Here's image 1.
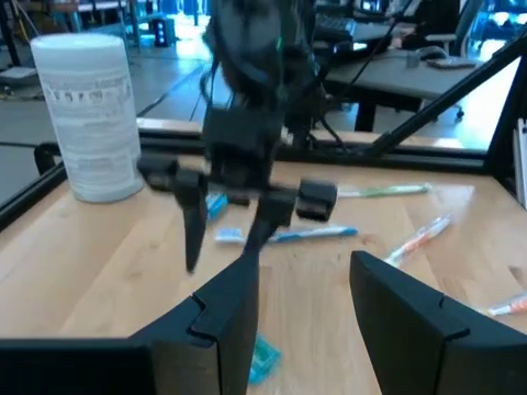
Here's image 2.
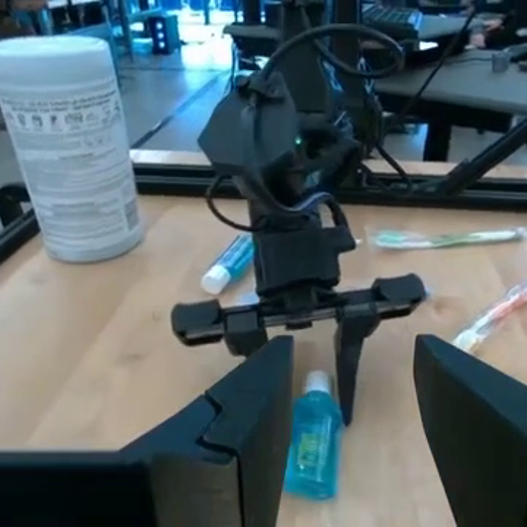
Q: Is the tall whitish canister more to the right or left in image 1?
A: left
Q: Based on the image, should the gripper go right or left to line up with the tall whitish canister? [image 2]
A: left
